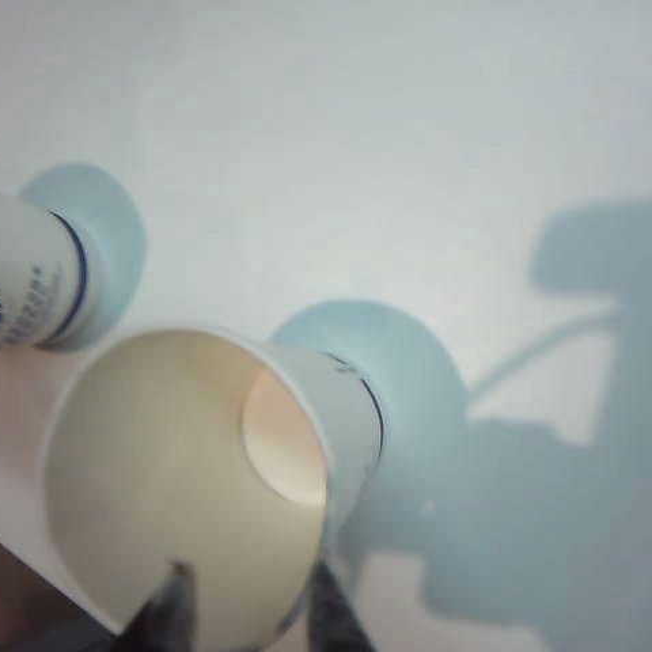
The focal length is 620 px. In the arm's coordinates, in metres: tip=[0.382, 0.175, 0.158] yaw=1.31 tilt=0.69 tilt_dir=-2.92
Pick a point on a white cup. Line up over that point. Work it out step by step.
White cup: at (211, 448)
Going straight down, the gripper lands at: (341, 505)
Gap right in the image ≈ -0.062 m
Gap up in the image ≈ 0.001 m
Image right, in the arm's axes = (cos(yaw), sin(yaw)) = (cos(1.31), sin(1.31)) = (0.258, 0.966)
Image up, in the arm's axes = (-sin(yaw), cos(yaw)) = (-0.966, 0.258)
Move = gap right * image right + gap up * image up = -0.062 * (0.258, 0.966) + 0.001 * (-0.966, 0.258) = (-0.017, -0.060) m
Target = tip + move = (0.382, 0.175) + (-0.017, -0.060) = (0.365, 0.115) m
Distance to move = sqrt((-0.017)^2 + (-0.060)^2) = 0.062 m
Lined up already (within 0.02 m)? 0.062 >= 0.02, so no
